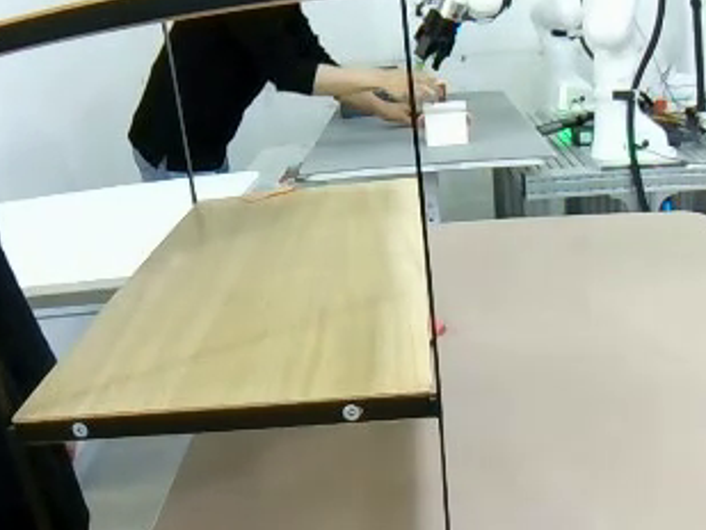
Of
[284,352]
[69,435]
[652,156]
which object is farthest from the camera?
[652,156]

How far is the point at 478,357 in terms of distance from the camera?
737 mm

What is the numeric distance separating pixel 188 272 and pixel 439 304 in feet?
1.253

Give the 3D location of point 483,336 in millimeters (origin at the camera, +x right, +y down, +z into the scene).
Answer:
(124, 67, 778)

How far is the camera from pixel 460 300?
87.2cm

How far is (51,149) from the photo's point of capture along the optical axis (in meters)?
2.648

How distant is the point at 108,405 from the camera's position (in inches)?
14.36

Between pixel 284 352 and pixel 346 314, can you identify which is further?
pixel 346 314

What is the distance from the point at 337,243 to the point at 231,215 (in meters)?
0.136

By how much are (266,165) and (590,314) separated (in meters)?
2.055

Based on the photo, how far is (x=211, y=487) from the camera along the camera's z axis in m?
0.582

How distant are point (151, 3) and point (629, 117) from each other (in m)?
1.875

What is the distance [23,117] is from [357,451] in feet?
7.448

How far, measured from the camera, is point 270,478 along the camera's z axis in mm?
588

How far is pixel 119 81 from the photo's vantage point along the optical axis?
3.096 meters

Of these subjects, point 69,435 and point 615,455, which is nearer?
point 69,435

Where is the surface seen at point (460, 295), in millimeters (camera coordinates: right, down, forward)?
(115, 32, 882)

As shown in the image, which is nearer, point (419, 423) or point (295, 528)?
point (295, 528)

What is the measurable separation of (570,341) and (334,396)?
1.483 feet

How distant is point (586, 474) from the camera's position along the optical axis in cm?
55.0

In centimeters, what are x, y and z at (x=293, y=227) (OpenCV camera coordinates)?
(-4.4, -2.9, 61.7)

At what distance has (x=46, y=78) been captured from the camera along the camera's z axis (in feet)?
8.618

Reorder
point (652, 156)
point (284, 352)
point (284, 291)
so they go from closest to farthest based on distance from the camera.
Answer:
point (284, 352)
point (284, 291)
point (652, 156)
